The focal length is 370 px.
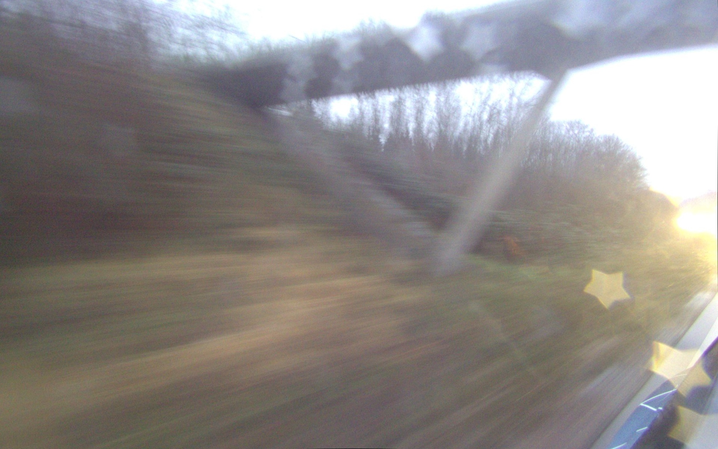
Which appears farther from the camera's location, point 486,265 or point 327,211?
point 486,265

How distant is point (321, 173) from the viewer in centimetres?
946

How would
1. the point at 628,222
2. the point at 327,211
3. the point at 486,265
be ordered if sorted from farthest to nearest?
the point at 628,222
the point at 486,265
the point at 327,211

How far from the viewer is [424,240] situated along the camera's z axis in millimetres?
10705

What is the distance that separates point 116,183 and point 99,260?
1.15 metres

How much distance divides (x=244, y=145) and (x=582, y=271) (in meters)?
10.1

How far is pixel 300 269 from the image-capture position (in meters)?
5.41

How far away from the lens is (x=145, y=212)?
5385 millimetres

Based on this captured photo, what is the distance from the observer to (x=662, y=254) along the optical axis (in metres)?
15.5

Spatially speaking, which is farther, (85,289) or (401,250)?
(401,250)

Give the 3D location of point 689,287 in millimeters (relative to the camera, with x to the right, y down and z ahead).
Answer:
(7846, 1516, 8693)

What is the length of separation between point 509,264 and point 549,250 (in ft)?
12.4

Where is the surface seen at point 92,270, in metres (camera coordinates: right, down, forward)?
(-3.12, 0.57, 4.42)

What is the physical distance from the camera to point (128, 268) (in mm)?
4634

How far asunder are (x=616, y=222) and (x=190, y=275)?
86.5 feet

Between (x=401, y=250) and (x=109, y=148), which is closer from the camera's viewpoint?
(x=109, y=148)

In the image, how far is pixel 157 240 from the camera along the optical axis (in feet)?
16.6

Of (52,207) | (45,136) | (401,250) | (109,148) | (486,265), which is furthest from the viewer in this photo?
(486,265)

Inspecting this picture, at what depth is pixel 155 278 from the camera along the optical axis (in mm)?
4545

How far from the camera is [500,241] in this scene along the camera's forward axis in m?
13.1

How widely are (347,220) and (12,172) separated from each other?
5011mm

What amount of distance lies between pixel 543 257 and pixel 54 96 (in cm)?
1316

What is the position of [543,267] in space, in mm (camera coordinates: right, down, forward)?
(5662, 1351, 11092)
